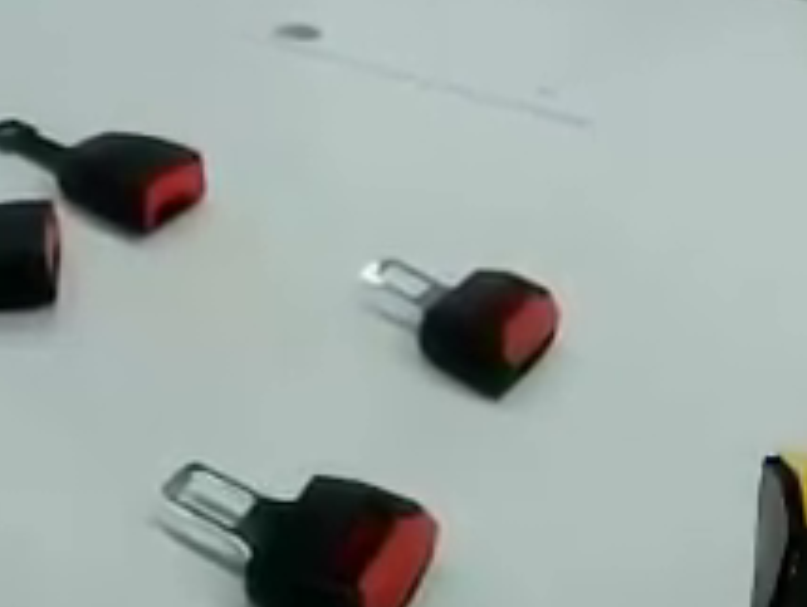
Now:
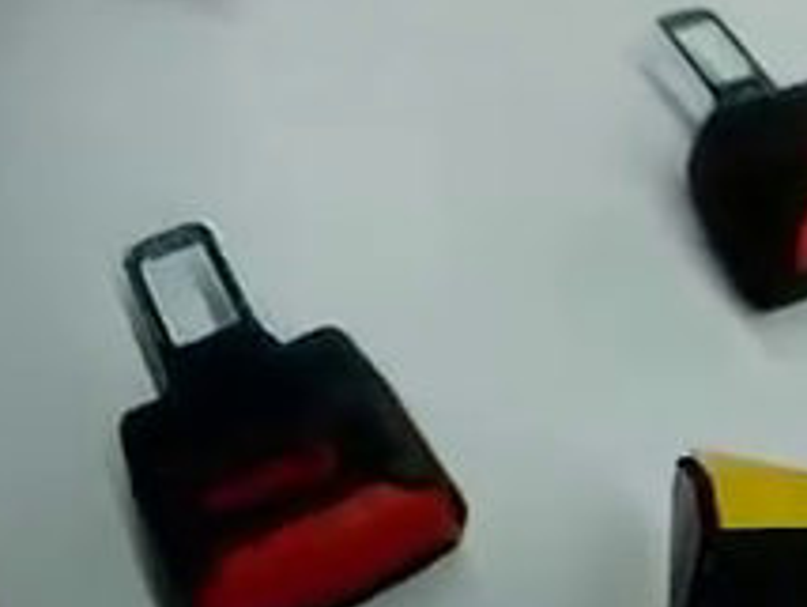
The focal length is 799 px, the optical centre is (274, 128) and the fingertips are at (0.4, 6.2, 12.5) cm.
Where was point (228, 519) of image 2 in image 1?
[350, 571]
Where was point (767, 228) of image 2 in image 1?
[485, 353]
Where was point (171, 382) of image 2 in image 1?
[252, 539]
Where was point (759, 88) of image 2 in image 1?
[440, 291]
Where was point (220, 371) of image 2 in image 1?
[281, 517]
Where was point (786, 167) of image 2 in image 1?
[481, 321]
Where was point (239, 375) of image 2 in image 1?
[290, 515]
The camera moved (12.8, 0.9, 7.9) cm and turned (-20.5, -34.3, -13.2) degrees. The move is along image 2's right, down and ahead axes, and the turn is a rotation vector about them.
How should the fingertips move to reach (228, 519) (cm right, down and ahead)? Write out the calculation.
In image 1: (350, 571)
Lens distortion: noticeable, but triangulation still works here
Without the rotation = (350, 571) rotated by (20.5, 34.3, 13.2) degrees = (788, 363)
Shift in x = 788 − 228 = 560 px
Pixels from centre = 788 − 274 = 514 px
Depth = (focal length × move right − pixels from centre × move ahead) ÷ shift = (799 × 12.8 − 514 × 7.9) ÷ 560 = (10227.2 − 4060.6) ÷ 560 = 6166.6 ÷ 560 = 11.0 cm
Right of the camera ≈ -0.7 cm
Down from the camera ≈ 5.9 cm
From the fingertips = (right, down, depth) − fingertips = (-0.7, 5.9, 11.0) − (0.4, 6.2, 12.5) = (-1.1, -0.3, -1.5) cm
Between the fingers? yes
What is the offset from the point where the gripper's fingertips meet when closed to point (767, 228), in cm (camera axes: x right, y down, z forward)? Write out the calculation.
In image 1: (485, 353)
Lens distortion: too large to triangulate
Depth ≈ 14.5 cm
Right of the camera ≈ 10.4 cm
Down from the camera ≈ 2.1 cm
From the fingertips = (right, down, depth) − fingertips = (10.4, 2.1, 14.5) − (0.4, 6.2, 12.5) = (10.0, -4.1, 2.0) cm
Between the fingers? no
